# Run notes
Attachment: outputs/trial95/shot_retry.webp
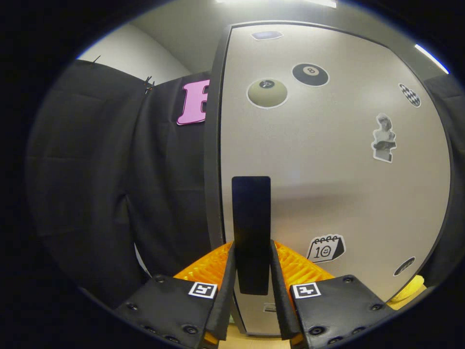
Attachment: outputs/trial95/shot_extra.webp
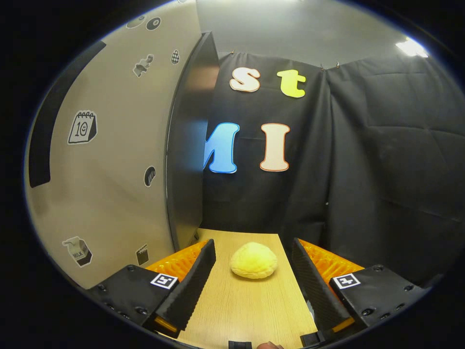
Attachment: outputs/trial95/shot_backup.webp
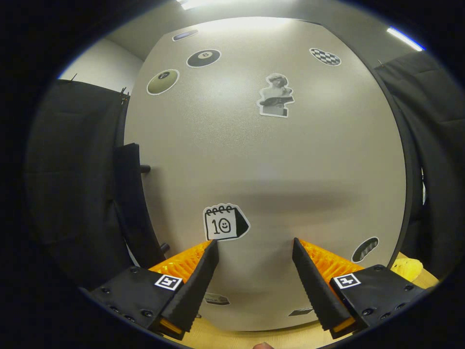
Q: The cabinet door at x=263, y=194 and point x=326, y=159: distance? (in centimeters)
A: about 7.2 centimeters
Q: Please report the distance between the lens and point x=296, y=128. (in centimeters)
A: about 13.0 centimeters
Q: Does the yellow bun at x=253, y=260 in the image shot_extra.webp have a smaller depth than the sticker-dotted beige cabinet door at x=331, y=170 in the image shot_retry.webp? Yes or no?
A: no
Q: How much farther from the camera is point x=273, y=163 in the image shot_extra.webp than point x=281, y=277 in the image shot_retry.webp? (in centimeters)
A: 75.2 centimeters
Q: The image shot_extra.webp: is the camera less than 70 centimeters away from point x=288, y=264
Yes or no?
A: yes
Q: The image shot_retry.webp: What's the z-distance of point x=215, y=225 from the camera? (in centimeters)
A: about 14.8 centimeters
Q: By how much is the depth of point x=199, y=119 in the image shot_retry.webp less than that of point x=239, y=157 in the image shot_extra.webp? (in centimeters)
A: 16.1 centimeters
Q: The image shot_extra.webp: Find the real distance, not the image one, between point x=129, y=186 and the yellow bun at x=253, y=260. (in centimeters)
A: about 41.7 centimeters
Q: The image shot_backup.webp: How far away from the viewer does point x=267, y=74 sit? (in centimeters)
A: about 13.7 centimeters
